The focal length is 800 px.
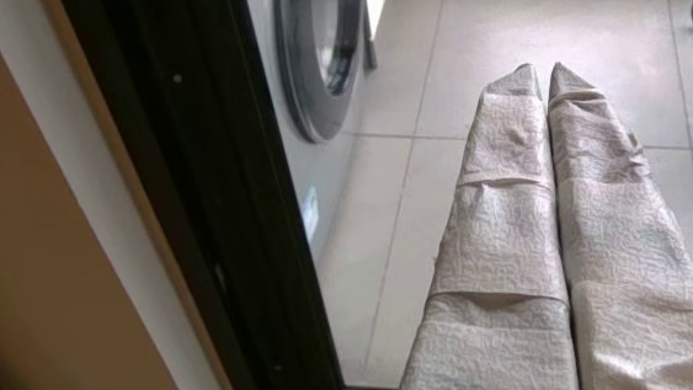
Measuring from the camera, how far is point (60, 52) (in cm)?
73.1

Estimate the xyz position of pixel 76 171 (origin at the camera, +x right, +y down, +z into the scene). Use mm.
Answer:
(-234, -20, 766)

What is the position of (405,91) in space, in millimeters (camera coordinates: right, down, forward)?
(139, -225, 1804)

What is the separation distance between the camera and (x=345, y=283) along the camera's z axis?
1537mm

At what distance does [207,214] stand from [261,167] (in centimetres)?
10.6

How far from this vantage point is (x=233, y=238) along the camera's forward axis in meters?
1.00

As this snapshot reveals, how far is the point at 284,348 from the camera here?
3.812ft

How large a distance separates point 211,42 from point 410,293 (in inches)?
32.14

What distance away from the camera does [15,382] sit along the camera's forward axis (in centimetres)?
105.5

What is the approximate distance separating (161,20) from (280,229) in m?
0.30

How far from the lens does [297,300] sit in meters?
1.08

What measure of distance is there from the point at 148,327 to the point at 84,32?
0.34 m

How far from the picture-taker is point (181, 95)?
0.84 m

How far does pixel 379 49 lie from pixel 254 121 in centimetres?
108.1

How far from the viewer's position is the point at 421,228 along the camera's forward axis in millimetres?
1589

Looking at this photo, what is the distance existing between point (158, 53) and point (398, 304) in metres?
0.81

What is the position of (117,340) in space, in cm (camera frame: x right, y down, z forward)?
(-24.2, 15.9, 94.2)

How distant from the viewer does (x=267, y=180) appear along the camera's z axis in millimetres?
924
